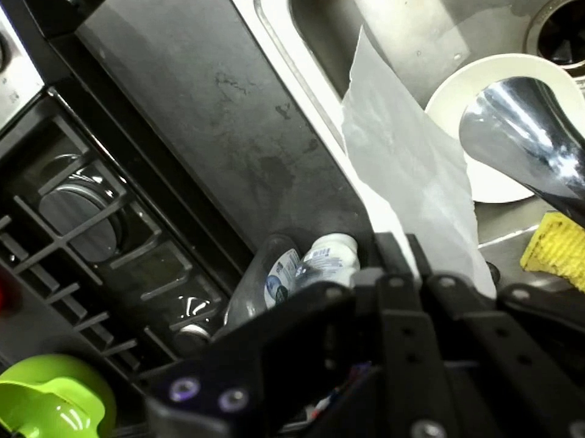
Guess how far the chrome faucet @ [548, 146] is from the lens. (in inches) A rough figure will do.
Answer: approximately 10 in
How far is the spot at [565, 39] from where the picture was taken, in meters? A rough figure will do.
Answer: approximately 0.53 m
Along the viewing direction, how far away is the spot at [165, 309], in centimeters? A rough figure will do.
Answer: approximately 62 cm
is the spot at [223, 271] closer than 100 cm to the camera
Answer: yes
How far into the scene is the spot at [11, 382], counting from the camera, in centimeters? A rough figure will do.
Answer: approximately 65 cm
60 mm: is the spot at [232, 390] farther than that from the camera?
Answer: yes
